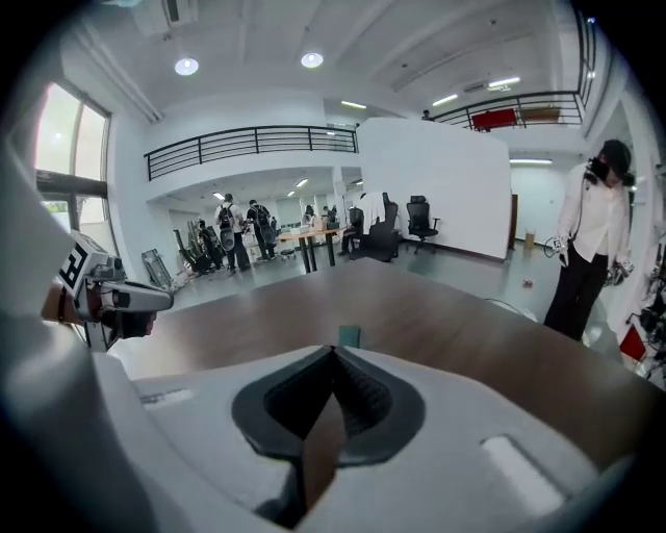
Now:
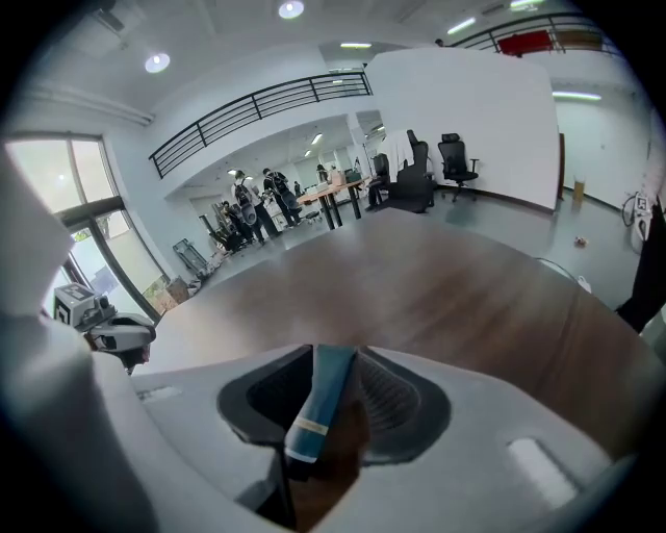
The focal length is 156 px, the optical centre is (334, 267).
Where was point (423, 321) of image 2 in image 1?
[393, 314]
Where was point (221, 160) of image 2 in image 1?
[211, 181]
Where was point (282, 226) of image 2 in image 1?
[255, 258]
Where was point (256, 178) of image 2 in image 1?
[239, 206]
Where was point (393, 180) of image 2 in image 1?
[366, 232]
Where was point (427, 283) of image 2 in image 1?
[394, 299]
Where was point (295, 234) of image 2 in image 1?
[267, 268]
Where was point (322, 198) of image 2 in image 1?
[302, 239]
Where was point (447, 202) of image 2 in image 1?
[410, 254]
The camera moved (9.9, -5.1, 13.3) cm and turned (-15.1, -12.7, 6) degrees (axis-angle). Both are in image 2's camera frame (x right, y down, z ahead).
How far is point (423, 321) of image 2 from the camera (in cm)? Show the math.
Match in image 1: (393, 314)
Lens distortion: too large to triangulate
Depth ~ 13.7 cm
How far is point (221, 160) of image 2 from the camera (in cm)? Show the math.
Match in image 1: (211, 181)
Lens distortion: too large to triangulate
Depth ~ 282.7 cm
